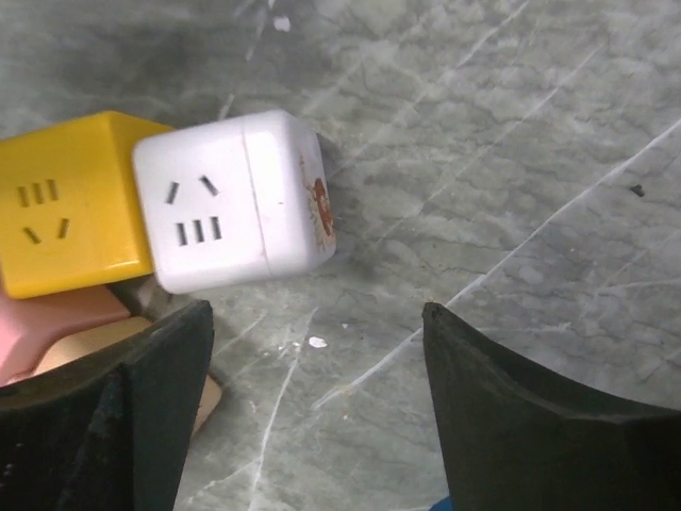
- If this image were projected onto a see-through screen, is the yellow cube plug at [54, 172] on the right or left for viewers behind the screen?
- right
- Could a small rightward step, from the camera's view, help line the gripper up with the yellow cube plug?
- no
